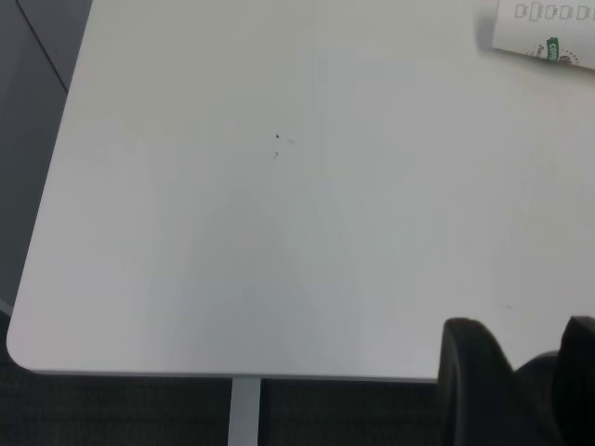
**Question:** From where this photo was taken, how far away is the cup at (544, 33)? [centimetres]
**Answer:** 58.9 centimetres

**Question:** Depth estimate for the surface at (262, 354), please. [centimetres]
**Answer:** 47.0 centimetres

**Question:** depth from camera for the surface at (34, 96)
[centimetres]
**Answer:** 98.1 centimetres

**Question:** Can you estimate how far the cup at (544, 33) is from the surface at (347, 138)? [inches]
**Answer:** 9.2 inches

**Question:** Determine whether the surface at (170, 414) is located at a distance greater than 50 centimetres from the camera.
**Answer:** Yes

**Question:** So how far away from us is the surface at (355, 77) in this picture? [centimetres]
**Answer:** 59.7 centimetres

